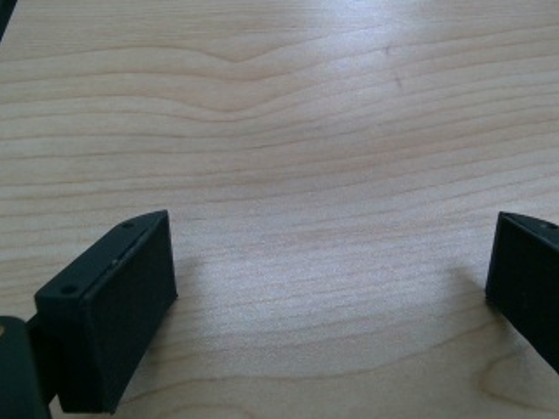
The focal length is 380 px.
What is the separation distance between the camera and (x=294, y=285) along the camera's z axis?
102mm

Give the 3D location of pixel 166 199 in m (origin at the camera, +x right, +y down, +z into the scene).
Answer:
(-0.034, -0.003, 0.116)

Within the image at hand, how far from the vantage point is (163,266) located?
0.09 meters

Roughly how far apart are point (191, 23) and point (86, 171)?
7.4 centimetres

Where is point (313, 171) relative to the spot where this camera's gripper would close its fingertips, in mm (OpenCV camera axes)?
(-4, -19, 6)

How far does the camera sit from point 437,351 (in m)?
0.09

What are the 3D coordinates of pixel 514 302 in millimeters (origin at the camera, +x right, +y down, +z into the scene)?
(51, 20, 79)

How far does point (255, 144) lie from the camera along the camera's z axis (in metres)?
0.12

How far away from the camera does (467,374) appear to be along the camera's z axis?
0.293 ft

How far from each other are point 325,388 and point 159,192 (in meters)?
0.07

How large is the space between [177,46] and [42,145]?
0.06 m

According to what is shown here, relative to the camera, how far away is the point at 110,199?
0.12 meters

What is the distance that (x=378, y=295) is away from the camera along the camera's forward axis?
100 mm

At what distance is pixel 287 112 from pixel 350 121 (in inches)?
0.85

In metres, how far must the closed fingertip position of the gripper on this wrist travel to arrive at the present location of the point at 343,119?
0.04

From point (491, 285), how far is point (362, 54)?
9.3 cm

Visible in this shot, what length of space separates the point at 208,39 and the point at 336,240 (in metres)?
0.09

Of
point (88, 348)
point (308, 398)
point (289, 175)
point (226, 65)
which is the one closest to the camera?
point (88, 348)

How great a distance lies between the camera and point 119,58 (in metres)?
0.14

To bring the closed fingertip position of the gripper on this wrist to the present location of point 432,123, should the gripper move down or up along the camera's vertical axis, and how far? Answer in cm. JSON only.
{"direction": "up", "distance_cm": 3.7}

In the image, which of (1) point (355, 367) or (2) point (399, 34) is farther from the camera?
(2) point (399, 34)

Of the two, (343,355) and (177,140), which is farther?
(177,140)

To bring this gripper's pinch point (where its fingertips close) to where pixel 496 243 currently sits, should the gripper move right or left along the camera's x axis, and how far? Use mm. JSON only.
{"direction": "right", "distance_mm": 35}

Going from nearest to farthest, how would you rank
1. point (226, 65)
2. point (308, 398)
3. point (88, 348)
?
point (88, 348)
point (308, 398)
point (226, 65)

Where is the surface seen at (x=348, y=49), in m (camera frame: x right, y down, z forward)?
(0.026, -0.060, 0.142)

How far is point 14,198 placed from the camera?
4.64 inches
